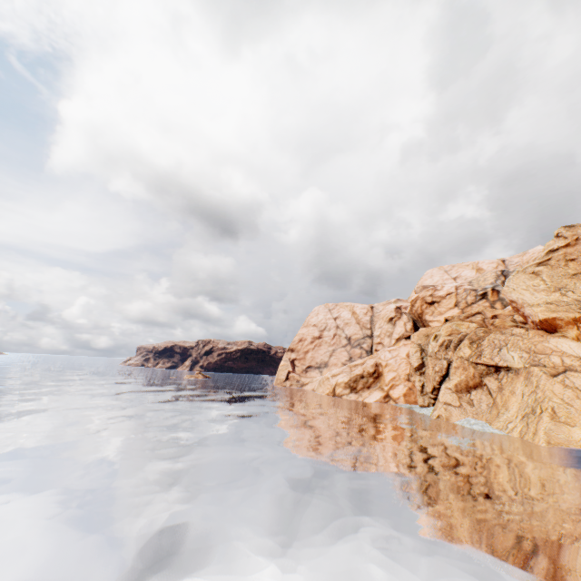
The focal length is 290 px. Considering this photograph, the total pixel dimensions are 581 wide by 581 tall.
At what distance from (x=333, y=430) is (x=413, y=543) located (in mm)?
19185

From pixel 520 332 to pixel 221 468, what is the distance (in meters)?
47.2

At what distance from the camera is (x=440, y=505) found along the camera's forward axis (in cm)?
1484

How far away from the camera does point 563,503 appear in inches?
622

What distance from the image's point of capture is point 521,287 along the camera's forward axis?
152 ft

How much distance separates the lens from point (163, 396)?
48.7m

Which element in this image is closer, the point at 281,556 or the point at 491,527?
the point at 281,556

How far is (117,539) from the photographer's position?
10.7 metres

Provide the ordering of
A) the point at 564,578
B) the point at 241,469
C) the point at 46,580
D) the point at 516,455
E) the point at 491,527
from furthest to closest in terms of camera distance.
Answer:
the point at 516,455, the point at 241,469, the point at 491,527, the point at 564,578, the point at 46,580

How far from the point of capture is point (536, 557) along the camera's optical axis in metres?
11.0

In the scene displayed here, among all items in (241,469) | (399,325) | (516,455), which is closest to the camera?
(241,469)

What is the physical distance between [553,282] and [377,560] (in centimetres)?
4911

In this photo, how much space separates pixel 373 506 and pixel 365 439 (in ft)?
43.7

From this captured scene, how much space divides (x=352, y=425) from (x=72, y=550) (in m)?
28.4

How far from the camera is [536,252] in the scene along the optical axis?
219ft

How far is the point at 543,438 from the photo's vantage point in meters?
29.2

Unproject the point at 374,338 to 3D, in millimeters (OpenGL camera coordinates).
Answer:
(21933, -12448, -75875)

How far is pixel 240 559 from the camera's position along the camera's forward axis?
9.94 m

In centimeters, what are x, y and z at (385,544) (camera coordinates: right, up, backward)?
(370, -989, -1132)

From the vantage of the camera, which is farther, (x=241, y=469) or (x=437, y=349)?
(x=437, y=349)

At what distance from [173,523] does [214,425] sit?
18.5m

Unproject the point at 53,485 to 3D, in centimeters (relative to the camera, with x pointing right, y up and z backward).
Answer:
(-1205, -989, -1475)

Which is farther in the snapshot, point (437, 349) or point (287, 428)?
point (437, 349)
